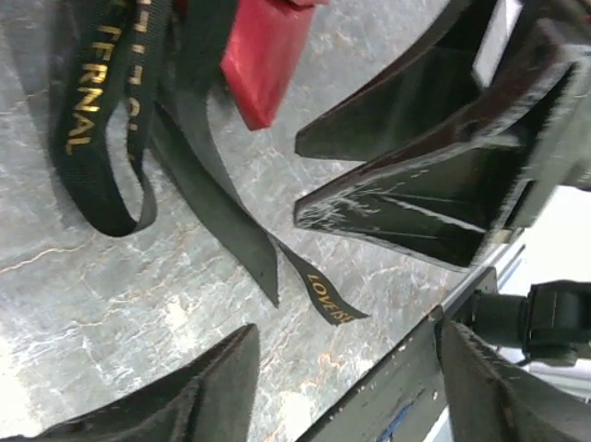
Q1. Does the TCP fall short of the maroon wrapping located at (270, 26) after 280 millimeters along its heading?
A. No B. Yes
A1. A

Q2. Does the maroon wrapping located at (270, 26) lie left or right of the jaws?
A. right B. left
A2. B

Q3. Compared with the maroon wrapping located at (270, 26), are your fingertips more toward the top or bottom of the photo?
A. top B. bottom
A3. B

